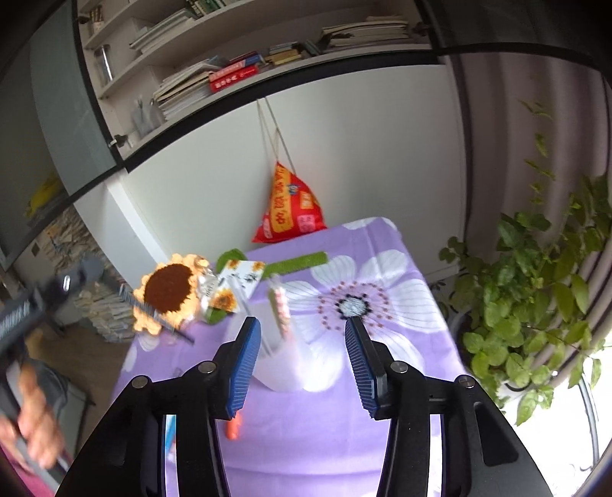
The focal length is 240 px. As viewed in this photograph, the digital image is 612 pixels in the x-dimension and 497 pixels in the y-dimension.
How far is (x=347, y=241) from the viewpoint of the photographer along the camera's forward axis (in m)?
0.44

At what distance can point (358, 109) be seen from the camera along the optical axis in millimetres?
500

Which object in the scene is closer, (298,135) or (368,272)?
(368,272)

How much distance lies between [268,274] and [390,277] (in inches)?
8.07

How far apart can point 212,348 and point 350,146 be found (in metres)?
0.56

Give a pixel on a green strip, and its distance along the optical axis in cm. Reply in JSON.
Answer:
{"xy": [298, 262], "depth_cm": 40.9}

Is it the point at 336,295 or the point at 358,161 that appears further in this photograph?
the point at 358,161

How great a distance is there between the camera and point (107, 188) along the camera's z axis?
517 mm

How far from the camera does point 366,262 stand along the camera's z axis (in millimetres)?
375

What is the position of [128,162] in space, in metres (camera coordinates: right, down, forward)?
(-0.567, -0.321, 0.556)

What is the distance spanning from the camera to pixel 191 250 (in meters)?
0.75

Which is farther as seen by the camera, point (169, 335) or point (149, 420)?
point (169, 335)

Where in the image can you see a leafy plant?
[535, 286]

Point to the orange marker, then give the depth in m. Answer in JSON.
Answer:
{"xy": [233, 428], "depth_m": 0.219}

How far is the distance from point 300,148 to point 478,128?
56.6 centimetres

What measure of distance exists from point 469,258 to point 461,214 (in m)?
0.27

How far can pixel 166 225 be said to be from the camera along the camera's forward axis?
0.69m

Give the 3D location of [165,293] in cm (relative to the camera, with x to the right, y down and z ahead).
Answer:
(-26.2, 6.0, 38.8)

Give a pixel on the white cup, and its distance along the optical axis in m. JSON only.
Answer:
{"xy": [283, 360], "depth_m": 0.206}

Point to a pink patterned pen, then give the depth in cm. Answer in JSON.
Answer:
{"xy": [279, 306], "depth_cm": 21.2}

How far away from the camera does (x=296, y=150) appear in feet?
1.87

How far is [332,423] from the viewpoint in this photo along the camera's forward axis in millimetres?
206
